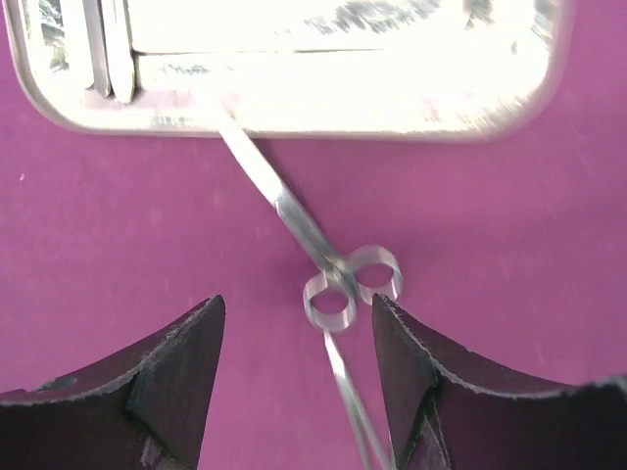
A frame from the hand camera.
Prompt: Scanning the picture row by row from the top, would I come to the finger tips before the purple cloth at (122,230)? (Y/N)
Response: N.

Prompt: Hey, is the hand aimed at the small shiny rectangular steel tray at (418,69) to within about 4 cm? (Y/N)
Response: N.

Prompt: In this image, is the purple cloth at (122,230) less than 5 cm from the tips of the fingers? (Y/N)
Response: N.

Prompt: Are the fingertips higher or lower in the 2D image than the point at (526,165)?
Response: Lower.

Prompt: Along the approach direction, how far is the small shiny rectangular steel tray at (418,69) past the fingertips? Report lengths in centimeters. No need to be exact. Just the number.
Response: 9

